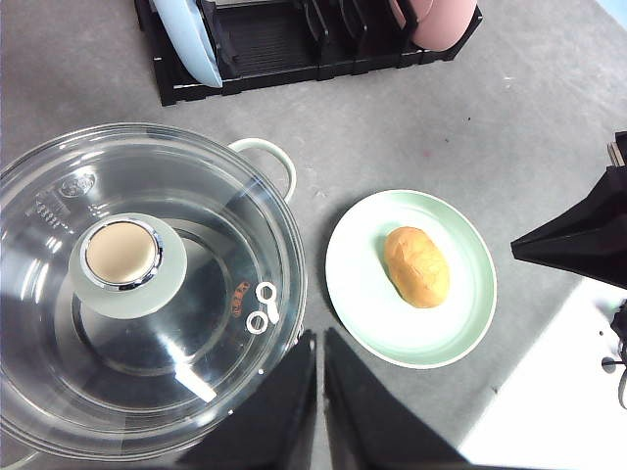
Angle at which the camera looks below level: 68 degrees
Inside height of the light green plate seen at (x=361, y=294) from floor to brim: 0.017 meters
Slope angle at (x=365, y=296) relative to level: 0 degrees
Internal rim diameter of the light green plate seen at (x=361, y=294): 0.196 meters
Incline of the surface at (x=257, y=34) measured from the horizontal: 1 degree
